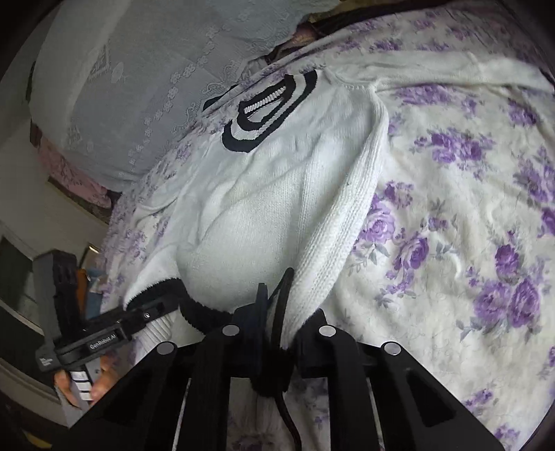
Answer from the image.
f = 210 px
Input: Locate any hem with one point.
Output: (x=194, y=308)
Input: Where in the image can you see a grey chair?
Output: I can't see the grey chair here.
